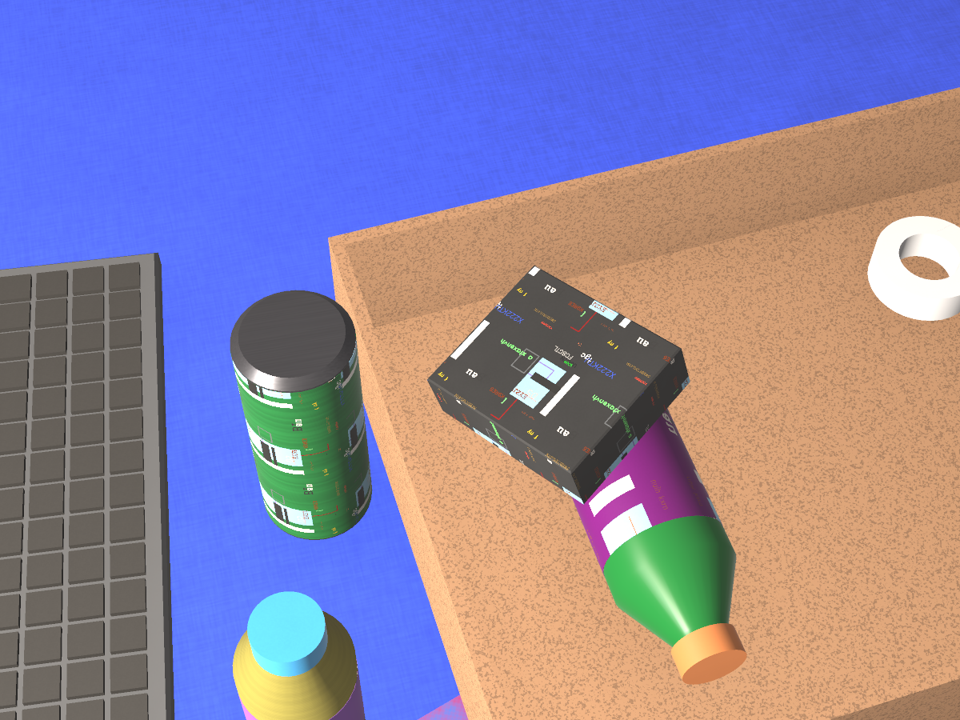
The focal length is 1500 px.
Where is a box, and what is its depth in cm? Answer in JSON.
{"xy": [560, 382], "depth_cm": 67.2}
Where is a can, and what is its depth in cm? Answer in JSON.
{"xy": [304, 411], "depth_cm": 63.1}
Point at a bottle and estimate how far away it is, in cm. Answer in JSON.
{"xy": [297, 663], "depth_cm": 57.4}
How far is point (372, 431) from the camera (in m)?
0.761
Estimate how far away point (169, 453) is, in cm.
75.3
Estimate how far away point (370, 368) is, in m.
0.697
